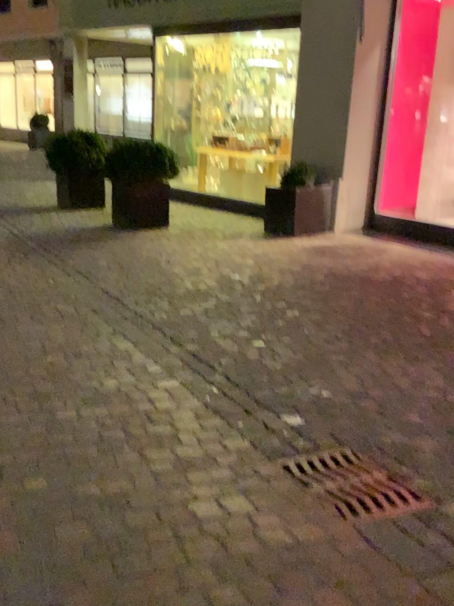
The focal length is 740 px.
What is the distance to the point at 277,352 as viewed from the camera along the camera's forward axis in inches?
165

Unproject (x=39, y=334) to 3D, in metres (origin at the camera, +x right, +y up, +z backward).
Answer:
(-1.07, -0.18, -4.18)

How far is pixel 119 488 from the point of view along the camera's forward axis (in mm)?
2582

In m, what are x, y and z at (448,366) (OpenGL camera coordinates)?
(1.21, -0.35, -4.05)

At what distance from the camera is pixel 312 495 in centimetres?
266

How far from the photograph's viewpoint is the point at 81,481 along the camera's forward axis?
102 inches

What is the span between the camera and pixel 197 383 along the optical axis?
144 inches

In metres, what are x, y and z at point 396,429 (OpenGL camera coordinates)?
(0.74, -0.56, -3.26)

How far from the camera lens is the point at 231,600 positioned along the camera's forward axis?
2016 mm

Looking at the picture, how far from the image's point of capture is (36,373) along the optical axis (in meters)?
3.58

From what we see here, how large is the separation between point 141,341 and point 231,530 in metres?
1.97

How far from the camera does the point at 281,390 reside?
364cm

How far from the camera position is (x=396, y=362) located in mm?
4085
